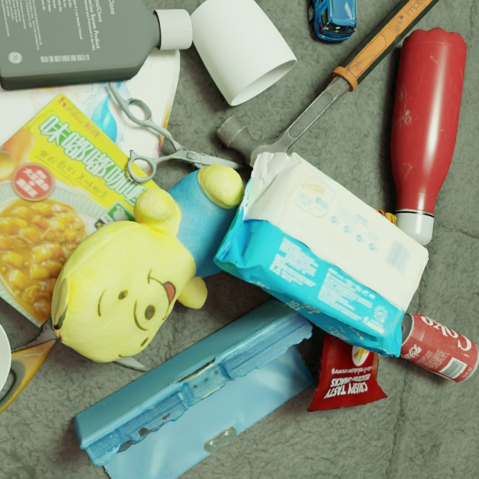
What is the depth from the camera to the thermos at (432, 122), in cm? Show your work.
Opposite edges: (437, 27), (410, 236)
Actual size parallel to the image plane ≈ 23.6 cm
Apparent size = √((437 - 410)² + (236 - 27)²) = 211 px
Focal length ≈ 640 px
Distance = focal length × actual size / apparent size = 640 × 23.6 / 211 = 71.6 cm
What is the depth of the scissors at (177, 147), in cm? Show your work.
Opposite edges: (107, 83), (236, 169)
Actual size parallel to the image plane ≈ 15.3 cm
Apparent size = √((236 - 107)² + (169 - 83)²) = 155 px
Distance = focal length × actual size / apparent size = 640 × 15.3 / 155 = 63.2 cm
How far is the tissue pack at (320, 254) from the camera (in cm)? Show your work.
Opposite edges: (242, 198), (411, 300)
Actual size parallel to the image plane ≈ 17.9 cm
Apparent size = √((411 - 242)² + (300 - 198)²) = 197 px
Distance = focal length × actual size / apparent size = 640 × 17.9 / 197 = 58.2 cm
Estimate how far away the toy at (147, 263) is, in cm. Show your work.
Opposite edges: (55, 335), (243, 183)
Actual size parallel to the image plane ≈ 21.6 cm
Apparent size = √((243 - 55)² + (335 - 183)²) = 242 px
Distance = focal length × actual size / apparent size = 640 × 21.6 / 242 = 57.1 cm
